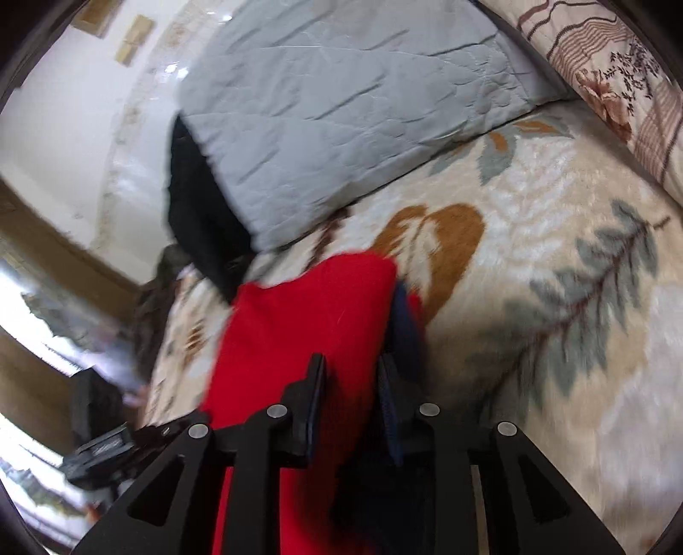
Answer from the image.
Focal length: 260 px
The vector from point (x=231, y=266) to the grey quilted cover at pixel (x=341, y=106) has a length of 296 millimeters.
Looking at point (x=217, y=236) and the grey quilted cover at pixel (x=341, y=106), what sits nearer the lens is the grey quilted cover at pixel (x=341, y=106).
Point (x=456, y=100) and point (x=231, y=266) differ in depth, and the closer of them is point (x=456, y=100).
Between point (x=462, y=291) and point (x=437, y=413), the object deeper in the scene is point (x=462, y=291).
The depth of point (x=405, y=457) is 65 millimeters.
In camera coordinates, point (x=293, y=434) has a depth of 71 millimeters.
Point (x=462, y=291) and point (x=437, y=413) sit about 99 millimeters from each other.
